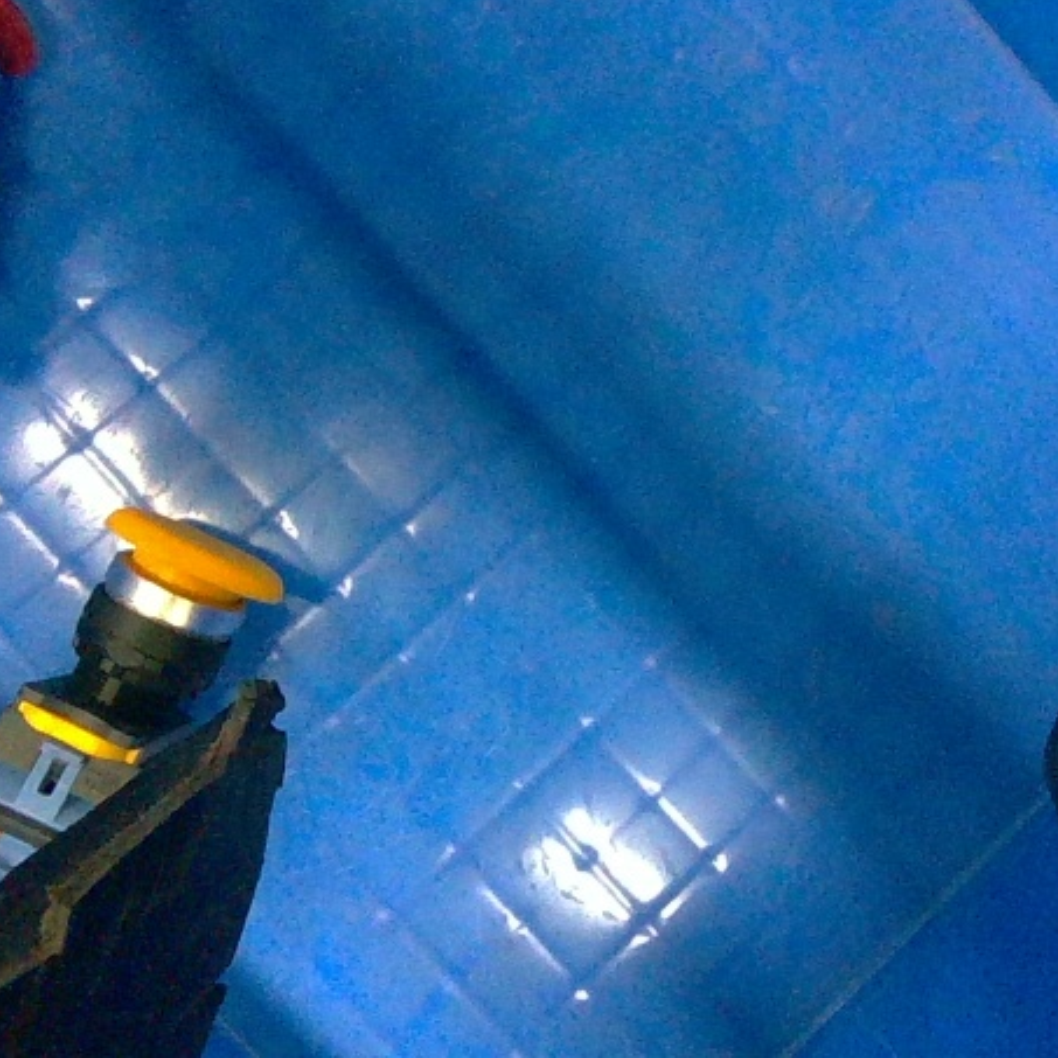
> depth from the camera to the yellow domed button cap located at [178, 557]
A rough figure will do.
0.18 m.
